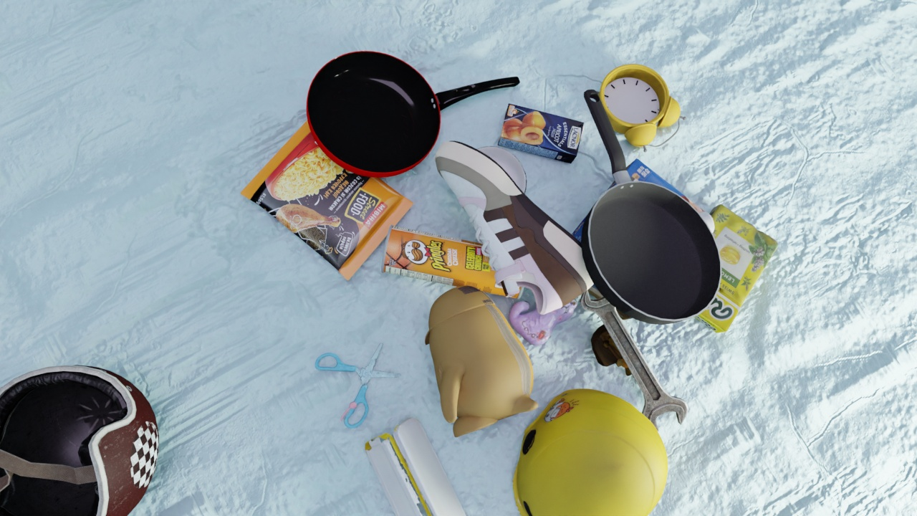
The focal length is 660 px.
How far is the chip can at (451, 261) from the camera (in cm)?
100.9
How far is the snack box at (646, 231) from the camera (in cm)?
103.5
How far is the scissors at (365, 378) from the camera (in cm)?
100.2
